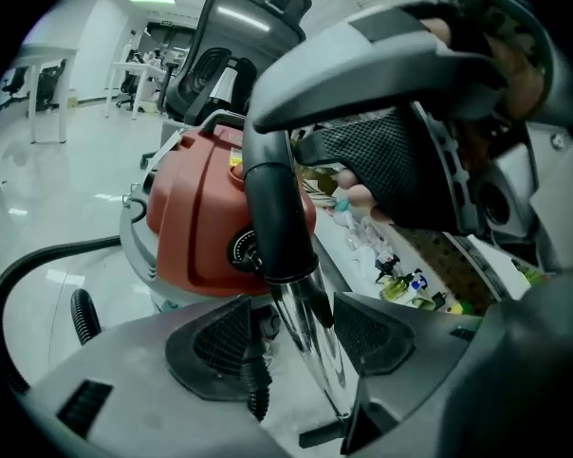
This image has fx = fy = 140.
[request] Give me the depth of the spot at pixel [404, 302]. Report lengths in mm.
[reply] 419 millimeters
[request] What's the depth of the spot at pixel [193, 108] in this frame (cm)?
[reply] 45.1 centimeters
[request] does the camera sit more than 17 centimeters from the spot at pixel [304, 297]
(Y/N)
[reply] N
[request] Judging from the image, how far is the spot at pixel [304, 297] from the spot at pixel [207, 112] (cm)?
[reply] 79.5 centimeters
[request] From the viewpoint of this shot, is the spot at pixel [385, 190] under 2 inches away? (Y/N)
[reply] N
